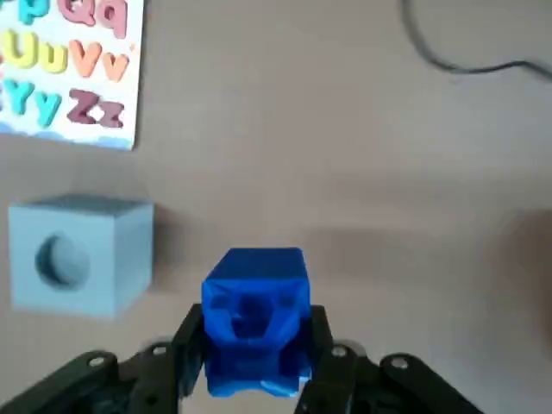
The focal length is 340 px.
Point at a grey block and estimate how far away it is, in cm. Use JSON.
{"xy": [78, 254], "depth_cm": 29.2}
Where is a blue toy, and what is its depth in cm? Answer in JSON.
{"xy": [255, 319], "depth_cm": 13.5}
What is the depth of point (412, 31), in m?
0.31
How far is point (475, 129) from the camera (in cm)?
32.6
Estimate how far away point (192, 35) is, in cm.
31.9
